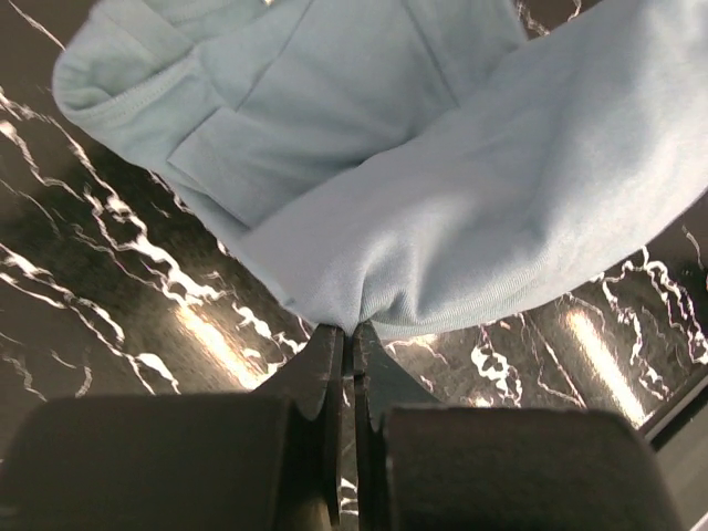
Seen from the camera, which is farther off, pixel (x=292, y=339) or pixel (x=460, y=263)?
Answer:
Pixel (x=292, y=339)
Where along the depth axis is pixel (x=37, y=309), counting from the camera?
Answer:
26.7 cm
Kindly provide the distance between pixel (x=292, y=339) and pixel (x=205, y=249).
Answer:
8.9 cm
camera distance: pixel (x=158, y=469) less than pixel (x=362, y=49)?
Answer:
Yes
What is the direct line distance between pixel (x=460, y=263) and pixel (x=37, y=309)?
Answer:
26.5 cm
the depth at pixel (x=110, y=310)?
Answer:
27.9 cm
